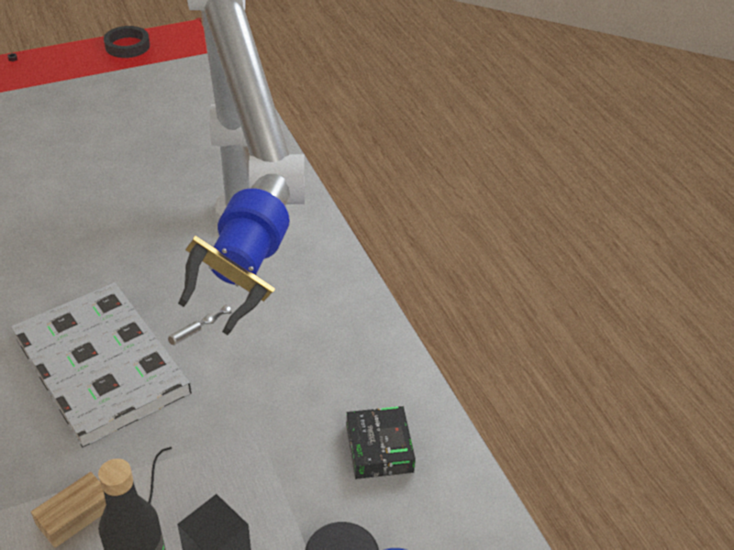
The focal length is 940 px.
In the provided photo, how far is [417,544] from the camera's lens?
43.45 inches

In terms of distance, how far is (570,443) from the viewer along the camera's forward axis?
233.7 centimetres

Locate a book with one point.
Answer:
[100,363]

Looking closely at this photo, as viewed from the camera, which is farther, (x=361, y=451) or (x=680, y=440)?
(x=680, y=440)

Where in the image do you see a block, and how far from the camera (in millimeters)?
(71, 510), 1089 millimeters

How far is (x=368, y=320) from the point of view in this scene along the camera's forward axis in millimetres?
1359

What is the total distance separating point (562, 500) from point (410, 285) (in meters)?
0.781

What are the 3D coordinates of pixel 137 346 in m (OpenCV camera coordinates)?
(-0.311, 0.097, 1.277)

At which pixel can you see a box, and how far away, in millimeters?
[380,442], 1170 millimeters

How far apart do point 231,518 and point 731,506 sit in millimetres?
1565

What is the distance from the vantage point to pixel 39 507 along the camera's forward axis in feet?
3.576

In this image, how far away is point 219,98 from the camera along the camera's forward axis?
1.297 meters

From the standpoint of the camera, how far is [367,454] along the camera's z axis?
1.156 m

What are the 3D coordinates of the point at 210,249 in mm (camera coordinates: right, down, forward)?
(-166, -27, 1002)

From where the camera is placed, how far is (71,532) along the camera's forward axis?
3.579ft

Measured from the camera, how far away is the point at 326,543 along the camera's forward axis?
1.062 metres

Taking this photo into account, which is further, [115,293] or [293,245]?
[293,245]

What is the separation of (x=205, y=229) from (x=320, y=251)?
0.188 meters

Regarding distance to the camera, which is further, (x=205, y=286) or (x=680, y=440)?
(x=680, y=440)

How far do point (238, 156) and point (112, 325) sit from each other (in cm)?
30.8
